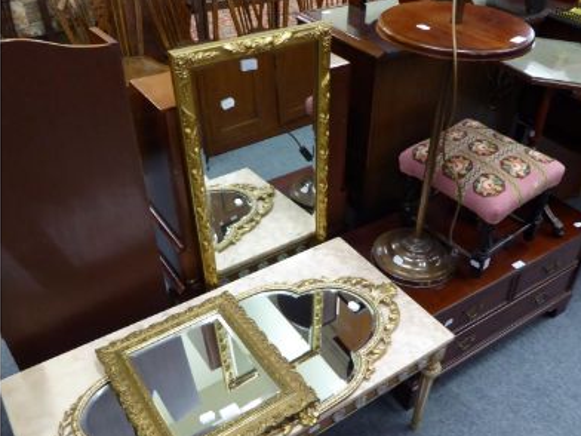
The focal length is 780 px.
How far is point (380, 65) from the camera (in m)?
1.871
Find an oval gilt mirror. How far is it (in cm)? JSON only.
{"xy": [227, 372], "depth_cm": 167.4}
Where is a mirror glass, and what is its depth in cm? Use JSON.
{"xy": [257, 143], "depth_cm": 184.4}
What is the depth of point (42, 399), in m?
1.590
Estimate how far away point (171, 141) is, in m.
1.666
